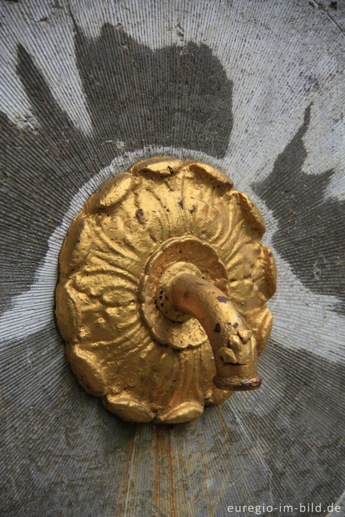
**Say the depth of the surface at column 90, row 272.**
39.8 centimetres

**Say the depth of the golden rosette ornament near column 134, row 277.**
40.6 centimetres

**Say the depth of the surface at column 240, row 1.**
43.7 centimetres

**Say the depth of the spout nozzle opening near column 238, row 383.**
35.7 centimetres

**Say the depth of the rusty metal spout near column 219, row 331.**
36.4 centimetres

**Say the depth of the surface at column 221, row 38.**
43.8 centimetres

